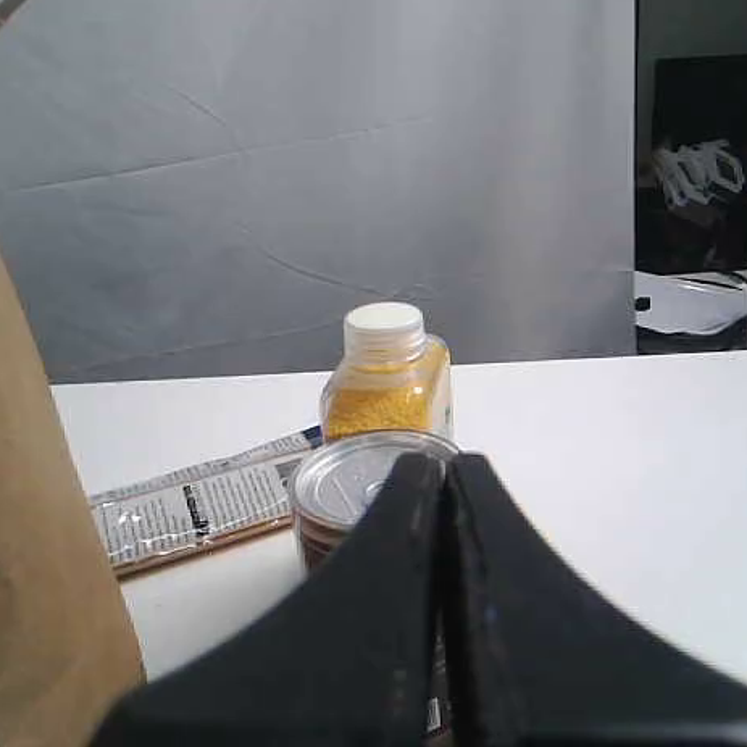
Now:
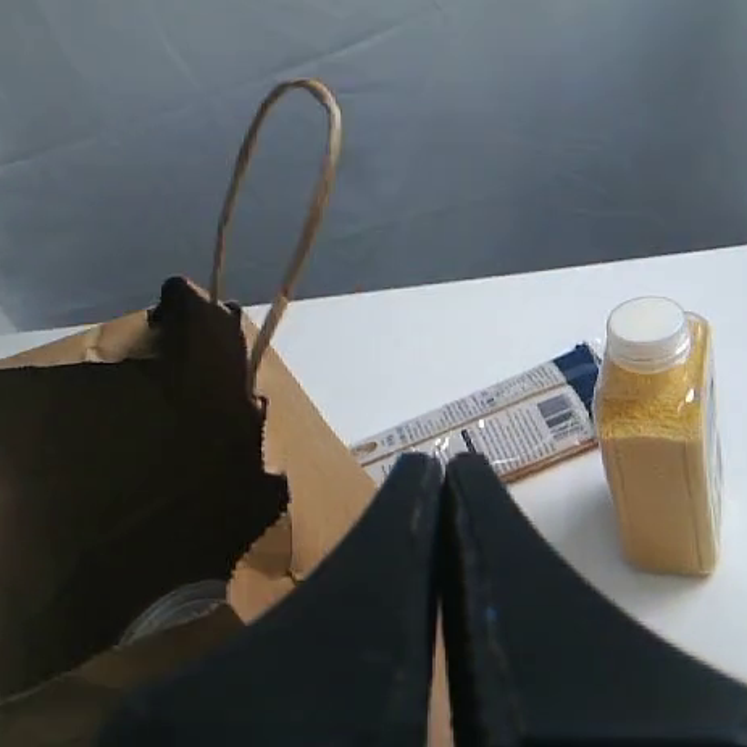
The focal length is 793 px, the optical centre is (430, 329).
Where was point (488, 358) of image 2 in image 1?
[235, 439]
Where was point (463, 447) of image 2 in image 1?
[182, 503]
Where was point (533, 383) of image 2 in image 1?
[275, 449]
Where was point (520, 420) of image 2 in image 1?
[253, 479]
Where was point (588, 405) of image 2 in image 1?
hidden
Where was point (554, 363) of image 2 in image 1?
[301, 434]
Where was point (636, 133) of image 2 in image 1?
[417, 288]
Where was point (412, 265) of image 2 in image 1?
hidden
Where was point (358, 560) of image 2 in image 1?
on the gripper
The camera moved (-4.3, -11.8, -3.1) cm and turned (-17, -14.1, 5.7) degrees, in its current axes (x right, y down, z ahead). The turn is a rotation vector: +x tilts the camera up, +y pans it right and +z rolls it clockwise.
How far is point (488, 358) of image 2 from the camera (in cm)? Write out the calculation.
Match in image 1: (235, 439)
Lens distortion: small
Without the rotation = (235, 439) rotated by (17, 14.1, -5.7) degrees = (435, 210)
Shift in y = 210 - 358 = -148 px
Pixels from centre = 210 - 329 = -119 px
Depth = (focal length · move down - pixels from centre · move ahead) / shift = (793 · (-11.8) - (-119) · (-3.1)) / (-148) = (-9357.4 - 368.9) / (-148) = -9726.3 / (-148) = 65.7 cm
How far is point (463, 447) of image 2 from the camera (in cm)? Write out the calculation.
Match in image 1: (182, 503)
Lens distortion: small
Without the rotation = (182, 503) rotated by (17, 14.1, -5.7) degrees = (395, 275)
Shift in y = 275 - 447 = -172 px
Pixels from centre = 275 - 329 = -54 px
Depth = (focal length · move down - pixels from centre · move ahead) / shift = (793 · (-11.8) - (-54) · (-3.1)) / (-172) = (-9357.4 - 167.4) / (-172) = -9524.8 / (-172) = 55.4 cm
